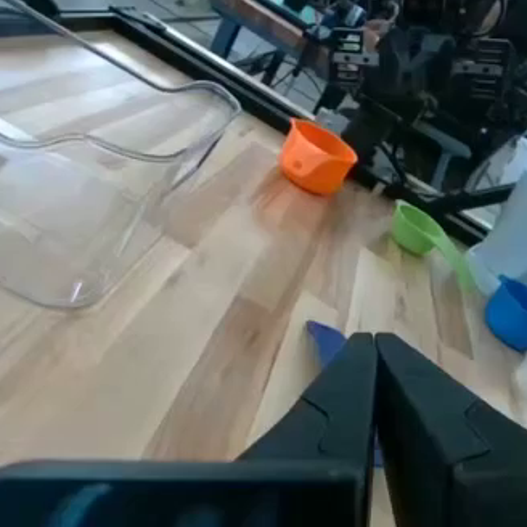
What's the distance from my viewpoint to the orange cup in centimeters? Round it. Use a full sentence.
Answer:
The distance between the lens and the orange cup is 56 cm.
Ignore everything else; how wide is the orange cup in centimeters? Round it. Use a full sentence.
Answer:
The real-world width of the orange cup is close to 8 cm.
